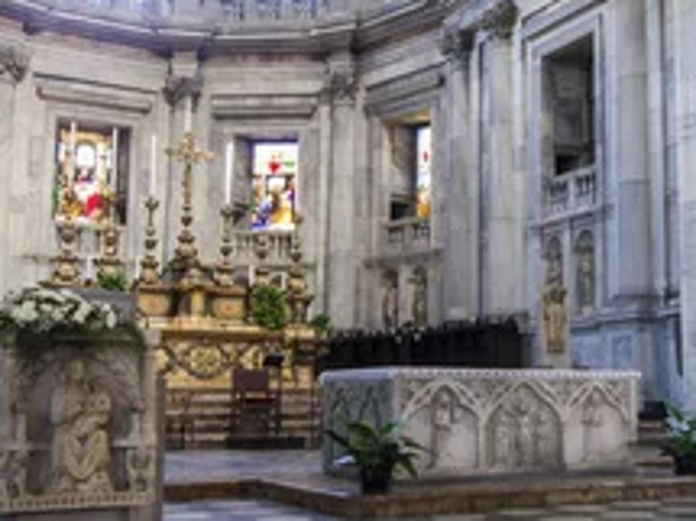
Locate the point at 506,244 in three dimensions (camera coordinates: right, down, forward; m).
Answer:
(3.12, -0.32, 19.09)

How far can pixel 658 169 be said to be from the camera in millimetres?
15357

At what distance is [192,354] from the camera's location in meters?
16.1

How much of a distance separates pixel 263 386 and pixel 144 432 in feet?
30.5

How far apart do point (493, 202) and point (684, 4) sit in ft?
20.0

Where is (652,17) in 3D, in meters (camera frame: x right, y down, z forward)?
(4.94, -3.94, 15.59)

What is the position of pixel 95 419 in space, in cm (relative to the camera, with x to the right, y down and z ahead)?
(-126, 81, 539)

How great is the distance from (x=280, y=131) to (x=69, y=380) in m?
19.6

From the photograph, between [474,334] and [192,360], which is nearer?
[192,360]

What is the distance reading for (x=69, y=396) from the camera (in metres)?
5.35

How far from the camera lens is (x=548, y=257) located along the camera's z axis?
719 inches

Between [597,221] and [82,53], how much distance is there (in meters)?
13.1

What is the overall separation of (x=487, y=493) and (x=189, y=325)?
926 cm

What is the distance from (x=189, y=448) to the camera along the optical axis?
46.8 ft

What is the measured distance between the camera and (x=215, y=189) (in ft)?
79.3

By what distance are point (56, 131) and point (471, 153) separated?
31.9ft

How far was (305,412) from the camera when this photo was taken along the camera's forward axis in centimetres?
1582

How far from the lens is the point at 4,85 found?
2302cm

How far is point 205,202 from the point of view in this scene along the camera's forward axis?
78.5 ft
